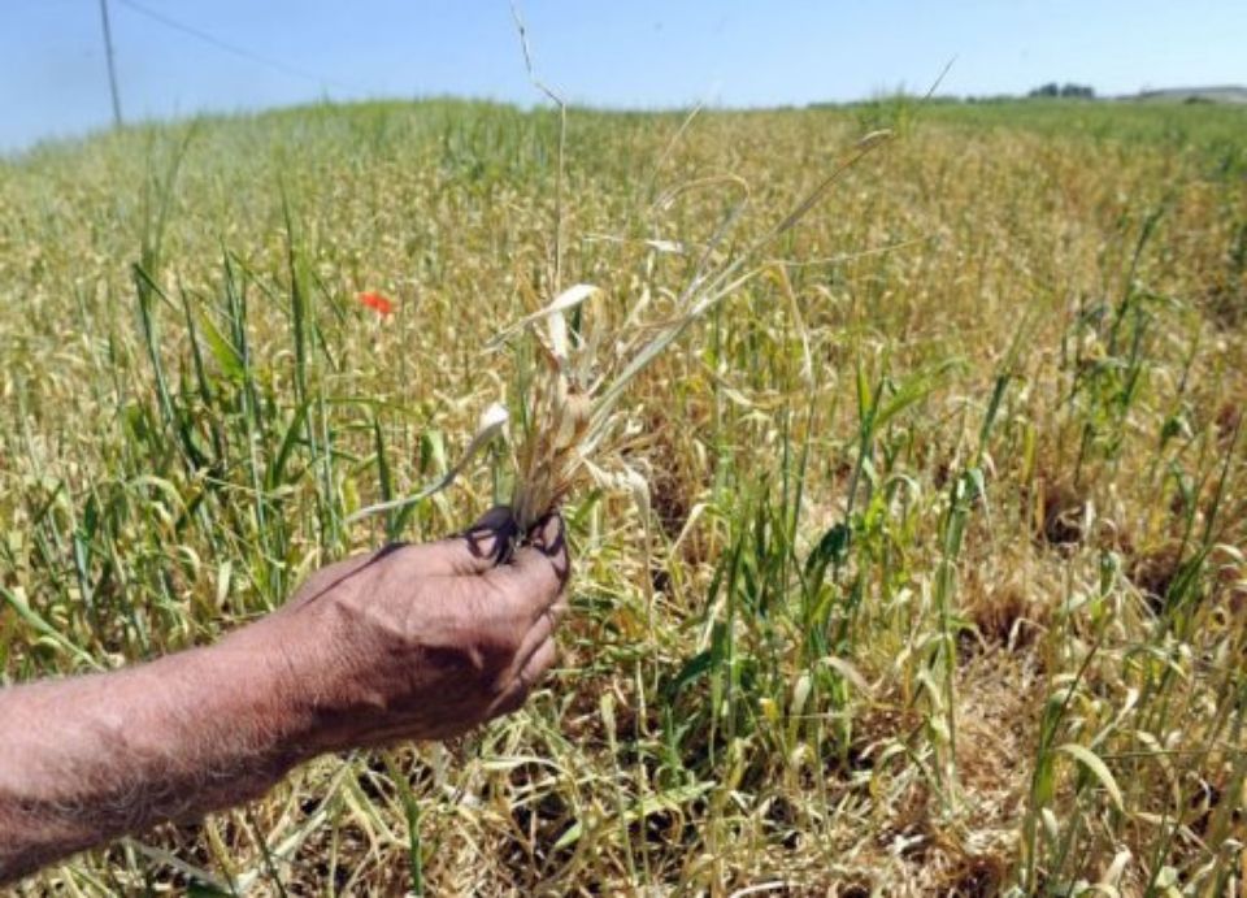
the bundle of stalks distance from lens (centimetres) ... 66.6
